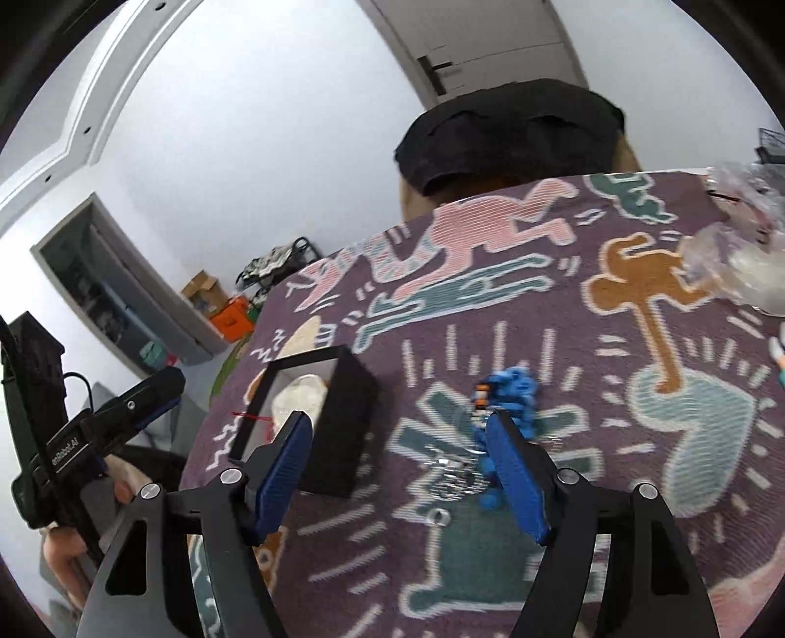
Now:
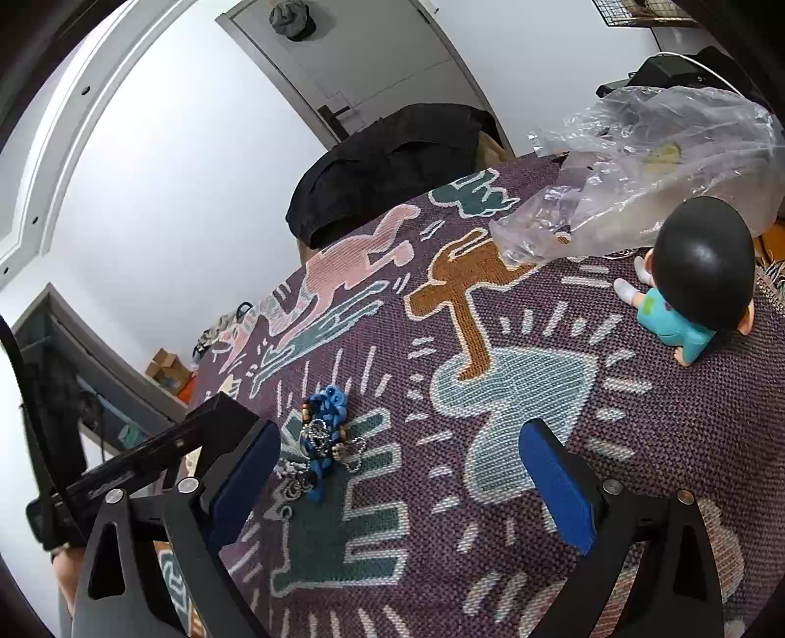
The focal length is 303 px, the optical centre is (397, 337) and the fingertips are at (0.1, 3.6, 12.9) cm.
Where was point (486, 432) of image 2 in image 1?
[681, 449]
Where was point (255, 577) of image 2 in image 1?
[373, 590]
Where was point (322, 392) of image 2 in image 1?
[501, 373]
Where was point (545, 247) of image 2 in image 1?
[727, 283]
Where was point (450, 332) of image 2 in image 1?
[639, 337]
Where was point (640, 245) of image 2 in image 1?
out of view
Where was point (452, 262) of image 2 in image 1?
[627, 261]
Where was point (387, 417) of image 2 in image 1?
[582, 417]
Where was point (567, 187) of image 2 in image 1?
[734, 230]
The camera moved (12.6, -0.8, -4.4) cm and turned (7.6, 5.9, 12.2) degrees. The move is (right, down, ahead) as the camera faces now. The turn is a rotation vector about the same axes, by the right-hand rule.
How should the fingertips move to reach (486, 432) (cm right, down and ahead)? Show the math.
Same point in image 1: (681, 449)
Lens distortion: too large to triangulate
Depth: about 17.0 cm
Right of the camera: about 5.4 cm
Down from the camera: about 5.6 cm
From the fingertips = (right, down, depth) - fingertips = (5.4, 5.6, 17.0) - (0.1, 3.6, 12.9) = (5.3, 2.0, 4.1) cm
Between the fingers? no
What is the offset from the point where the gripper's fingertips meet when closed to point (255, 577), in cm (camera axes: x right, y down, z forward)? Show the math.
Same point in image 1: (373, 590)
Lens distortion: too large to triangulate
Depth: about 17.2 cm
Right of the camera: about -11.9 cm
Down from the camera: about 20.1 cm
From the fingertips = (right, down, depth) - fingertips = (-11.9, 20.1, 17.2) - (0.1, 3.6, 12.9) = (-12.0, 16.5, 4.3) cm
Between the fingers? no
